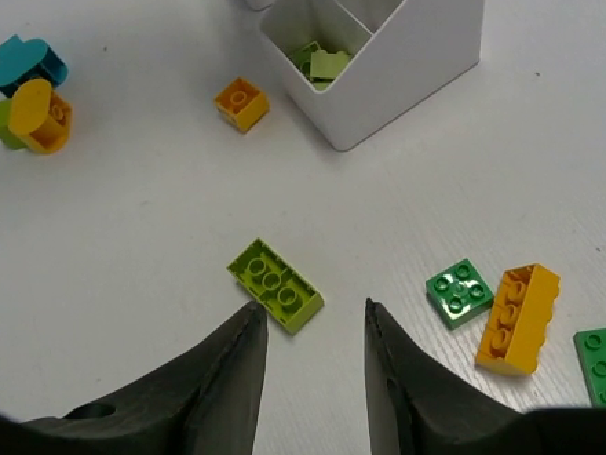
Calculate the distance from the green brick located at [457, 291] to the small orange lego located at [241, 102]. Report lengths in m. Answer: Close to 0.234 meters.
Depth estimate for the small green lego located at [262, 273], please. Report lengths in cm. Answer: The depth is 37.1 centimeters.
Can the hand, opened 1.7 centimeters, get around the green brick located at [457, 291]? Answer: No
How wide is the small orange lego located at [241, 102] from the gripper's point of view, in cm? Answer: That'd be about 3.7 centimeters.
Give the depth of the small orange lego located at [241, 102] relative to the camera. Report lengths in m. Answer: Roughly 0.439 meters.
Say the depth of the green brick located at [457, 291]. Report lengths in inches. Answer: Depth: 13.4 inches.
